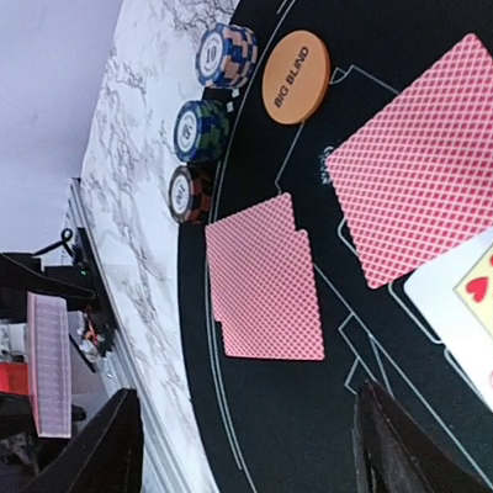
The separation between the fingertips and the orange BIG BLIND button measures 16 centimetres.
